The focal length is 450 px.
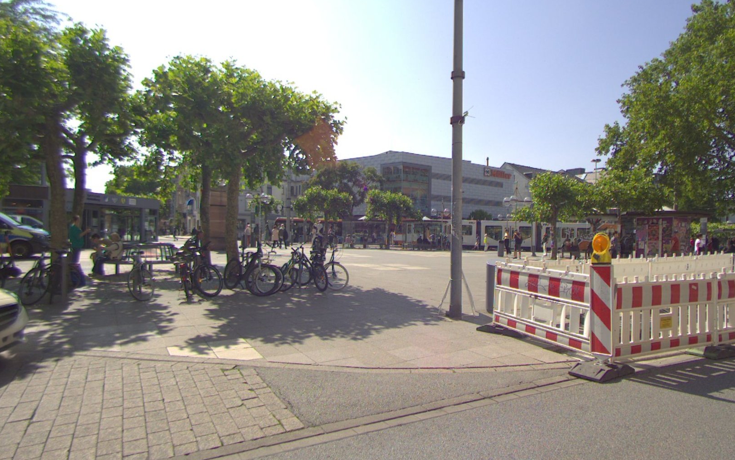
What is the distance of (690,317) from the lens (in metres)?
5.96

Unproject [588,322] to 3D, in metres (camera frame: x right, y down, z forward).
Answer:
(2.76, 1.11, 5.40)

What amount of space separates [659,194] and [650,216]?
10.5 ft

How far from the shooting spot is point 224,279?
39.0 feet

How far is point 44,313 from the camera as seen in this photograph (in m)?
7.68

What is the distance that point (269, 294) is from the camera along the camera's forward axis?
9906mm

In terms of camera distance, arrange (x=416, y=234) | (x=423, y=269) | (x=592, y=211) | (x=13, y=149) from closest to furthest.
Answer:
(x=13, y=149) < (x=423, y=269) < (x=592, y=211) < (x=416, y=234)

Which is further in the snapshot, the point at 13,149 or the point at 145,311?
the point at 13,149

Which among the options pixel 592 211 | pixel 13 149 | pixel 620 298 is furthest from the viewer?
pixel 592 211

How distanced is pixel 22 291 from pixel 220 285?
12.4ft

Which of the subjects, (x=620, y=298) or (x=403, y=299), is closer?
(x=620, y=298)

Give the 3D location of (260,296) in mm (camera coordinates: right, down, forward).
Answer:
(-2231, 1351, 9512)

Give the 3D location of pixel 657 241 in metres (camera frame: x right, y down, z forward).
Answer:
(16.27, 0.61, 24.15)

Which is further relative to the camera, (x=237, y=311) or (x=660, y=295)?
(x=237, y=311)

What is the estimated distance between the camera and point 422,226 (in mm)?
44291

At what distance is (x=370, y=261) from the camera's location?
60.3 feet

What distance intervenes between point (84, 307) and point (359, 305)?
15.9 ft

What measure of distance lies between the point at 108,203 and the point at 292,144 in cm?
2346

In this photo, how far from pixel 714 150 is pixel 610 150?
10024 mm

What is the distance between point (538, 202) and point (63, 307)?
22.8 meters

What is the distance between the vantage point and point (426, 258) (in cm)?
2094

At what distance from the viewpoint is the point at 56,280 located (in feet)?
28.8

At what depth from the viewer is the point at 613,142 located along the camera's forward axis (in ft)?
107
